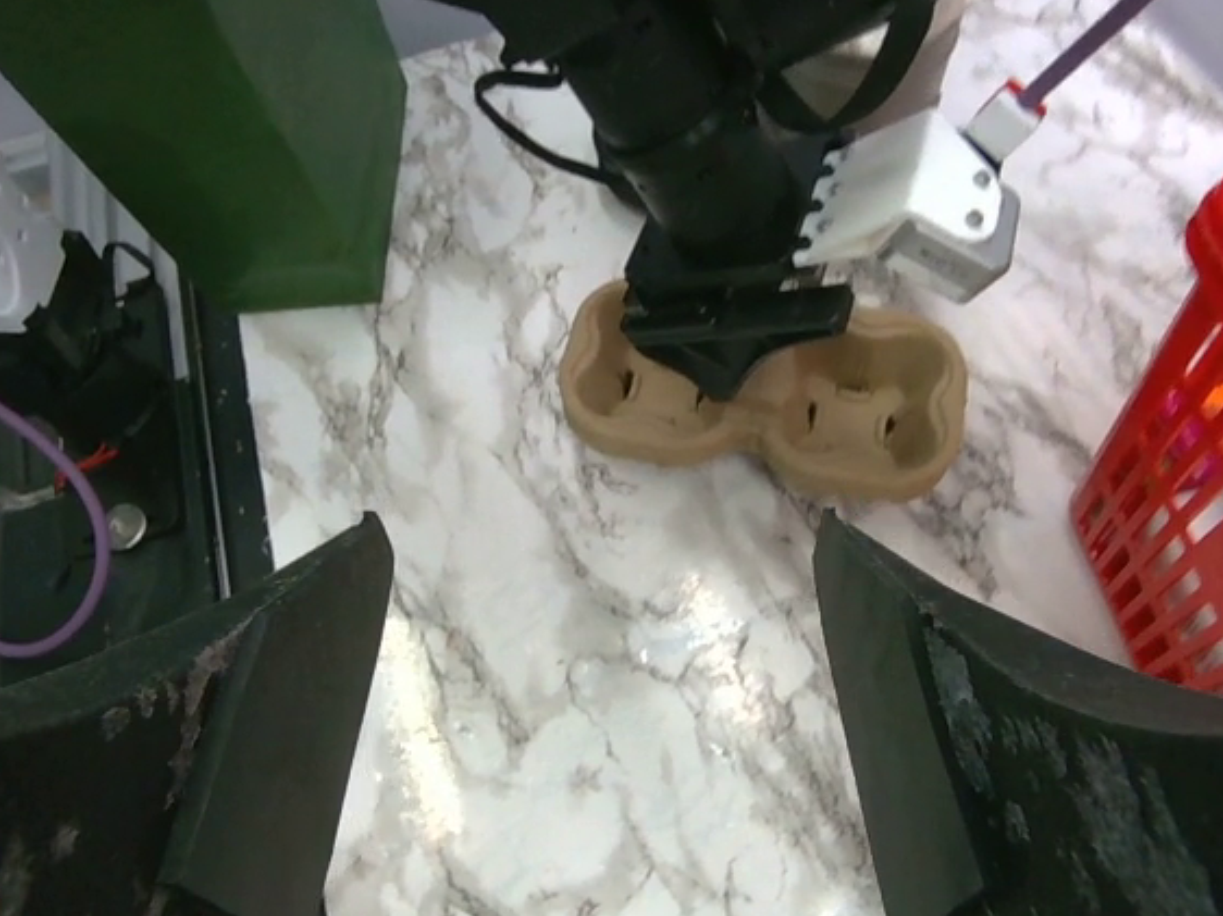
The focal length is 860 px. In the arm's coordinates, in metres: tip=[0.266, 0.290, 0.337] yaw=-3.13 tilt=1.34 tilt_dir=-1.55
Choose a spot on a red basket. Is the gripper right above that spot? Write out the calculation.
Red basket: at (1202, 499)
Where the gripper would land: (663, 760)
Offset right in the picture: about 0.220 m
Offset up in the picture: about 0.074 m
Picture right, in the arm's axes = (cos(yaw), sin(yaw)) = (cos(-3.13), sin(-3.13)) = (-1.000, -0.012)
Picture up, in the arm's axes = (-sin(yaw), cos(yaw)) = (0.012, -1.000)
Move = offset right * picture right + offset up * picture up = 0.220 * (-1.000, -0.012) + 0.074 * (0.012, -1.000) = (-0.219, -0.077) m
New position = tip + move = (0.266, 0.290) + (-0.219, -0.077) = (0.047, 0.213) m
Length of the move = sqrt((-0.219)^2 + (-0.077)^2) = 0.232 m
Lined up (within 0.02 m)? 0.232 >= 0.02, so no
